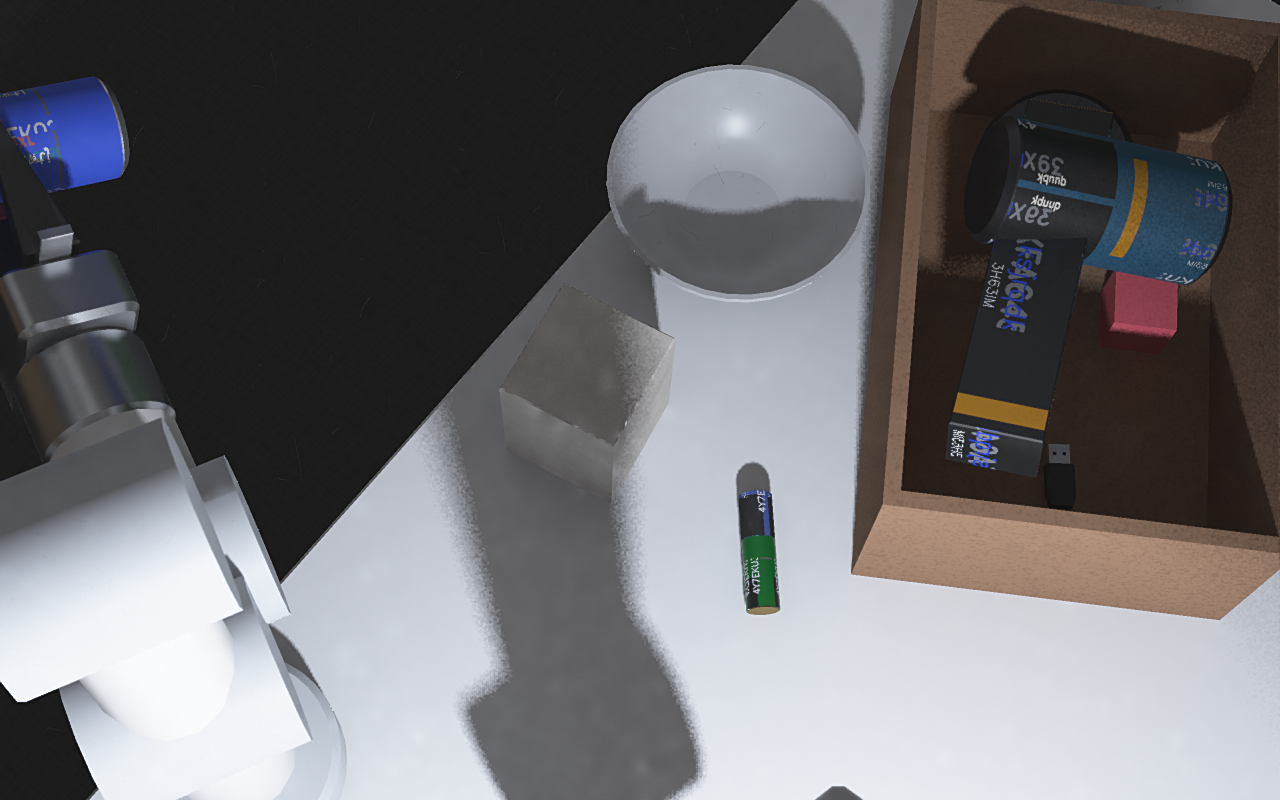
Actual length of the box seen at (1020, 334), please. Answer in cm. 12.0
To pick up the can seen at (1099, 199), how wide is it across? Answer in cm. 6.5
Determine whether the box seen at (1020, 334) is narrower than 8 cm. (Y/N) Y.
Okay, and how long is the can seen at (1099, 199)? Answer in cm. 13.3
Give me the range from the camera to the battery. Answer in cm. 102.3
